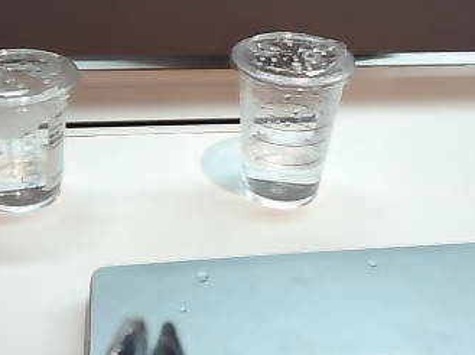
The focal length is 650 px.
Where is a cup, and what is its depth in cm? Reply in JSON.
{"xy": [9, 94], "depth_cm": 45.9}
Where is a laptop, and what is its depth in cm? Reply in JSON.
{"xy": [452, 334], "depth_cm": 39.0}
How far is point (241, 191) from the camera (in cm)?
55.1
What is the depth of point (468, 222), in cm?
52.6
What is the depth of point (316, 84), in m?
0.475
